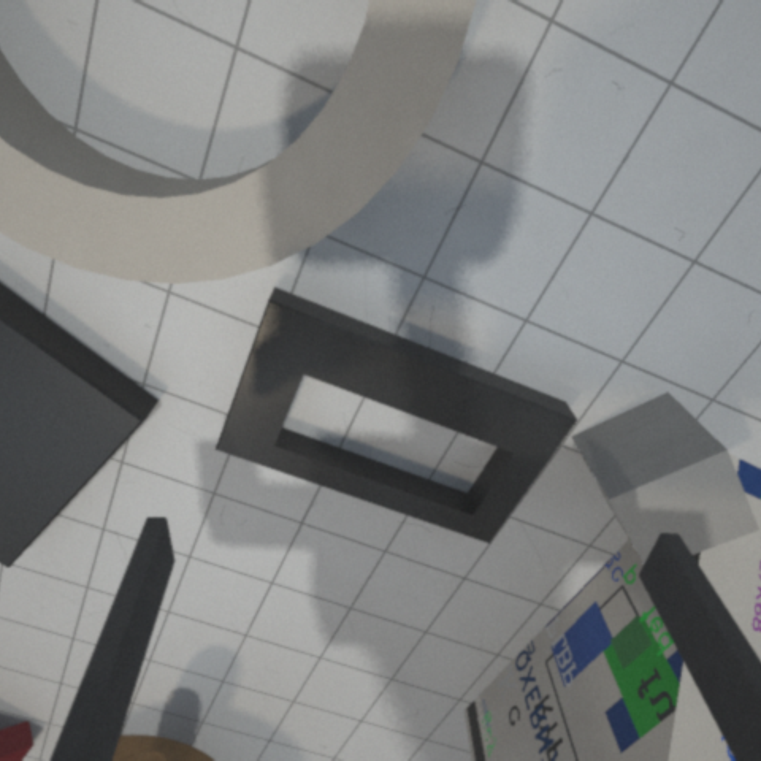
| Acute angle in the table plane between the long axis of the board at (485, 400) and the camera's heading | 64° |
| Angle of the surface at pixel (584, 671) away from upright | 0° |
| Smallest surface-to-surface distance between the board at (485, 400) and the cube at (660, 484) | 0.7 cm |
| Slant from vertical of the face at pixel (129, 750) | 9° |
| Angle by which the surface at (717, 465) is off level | 1° |
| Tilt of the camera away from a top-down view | 27° |
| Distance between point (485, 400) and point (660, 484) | 4.1 cm |
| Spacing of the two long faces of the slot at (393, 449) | 2.2 cm |
